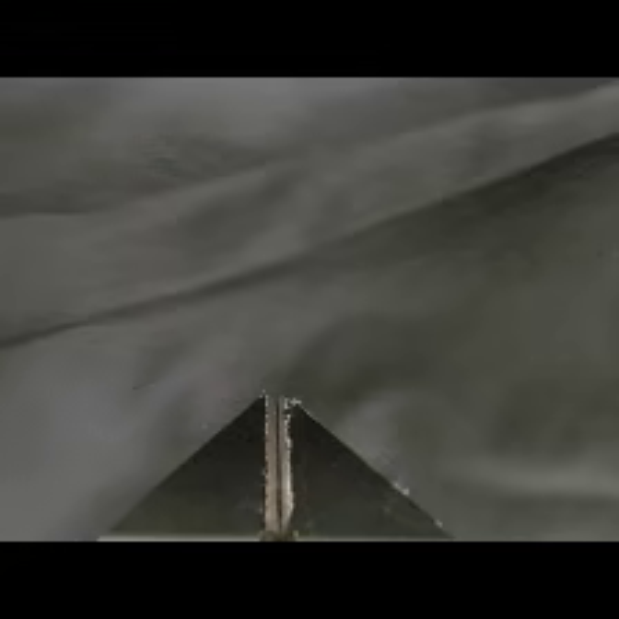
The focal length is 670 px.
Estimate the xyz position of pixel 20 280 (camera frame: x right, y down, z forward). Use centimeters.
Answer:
(-8.2, -1.2, 20.4)

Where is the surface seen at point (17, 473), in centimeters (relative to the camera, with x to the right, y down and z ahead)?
(-8.8, 5.0, 21.5)

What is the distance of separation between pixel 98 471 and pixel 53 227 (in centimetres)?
8.5

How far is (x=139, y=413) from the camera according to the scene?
23.7 cm

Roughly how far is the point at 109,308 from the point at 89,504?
70mm

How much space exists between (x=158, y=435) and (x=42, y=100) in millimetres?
120

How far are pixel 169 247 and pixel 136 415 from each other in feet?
0.20

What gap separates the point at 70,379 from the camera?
8.61 inches

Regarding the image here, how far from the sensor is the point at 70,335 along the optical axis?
0.22 metres

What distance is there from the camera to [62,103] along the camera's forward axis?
0.659 feet

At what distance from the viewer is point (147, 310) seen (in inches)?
9.08

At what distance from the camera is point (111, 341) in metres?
0.23

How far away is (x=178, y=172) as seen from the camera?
22.6 centimetres

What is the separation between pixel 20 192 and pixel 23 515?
10.5 cm

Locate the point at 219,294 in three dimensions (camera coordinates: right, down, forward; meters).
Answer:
(-0.025, -0.010, 0.246)

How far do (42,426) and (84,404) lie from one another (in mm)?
15

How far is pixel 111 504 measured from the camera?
0.24 metres

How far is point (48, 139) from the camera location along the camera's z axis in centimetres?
20.0
